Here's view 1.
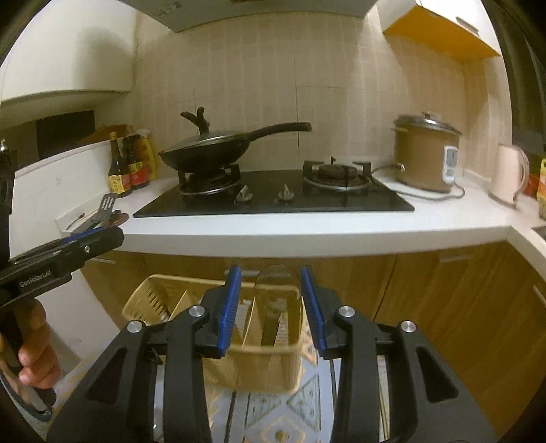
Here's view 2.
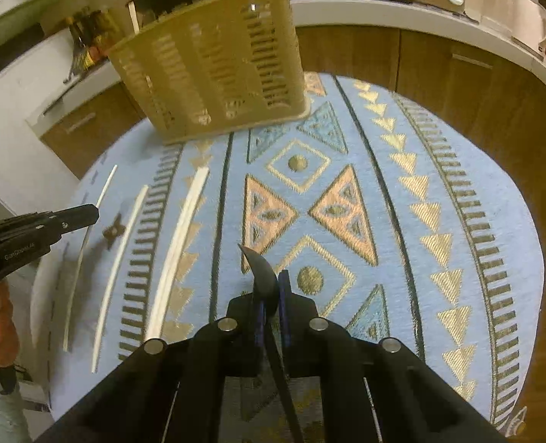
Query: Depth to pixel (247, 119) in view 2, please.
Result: about 23.0 centimeters
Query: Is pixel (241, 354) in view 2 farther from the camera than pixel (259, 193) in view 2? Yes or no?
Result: no
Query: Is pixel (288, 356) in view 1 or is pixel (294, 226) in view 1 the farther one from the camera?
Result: pixel (294, 226) in view 1
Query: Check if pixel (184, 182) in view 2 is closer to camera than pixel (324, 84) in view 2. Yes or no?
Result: yes
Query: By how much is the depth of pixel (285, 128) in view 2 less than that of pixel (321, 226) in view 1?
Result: 15.5 centimeters
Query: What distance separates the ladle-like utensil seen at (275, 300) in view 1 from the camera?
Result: about 19.5 centimeters
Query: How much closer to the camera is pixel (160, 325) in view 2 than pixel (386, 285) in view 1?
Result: 28.5 centimeters
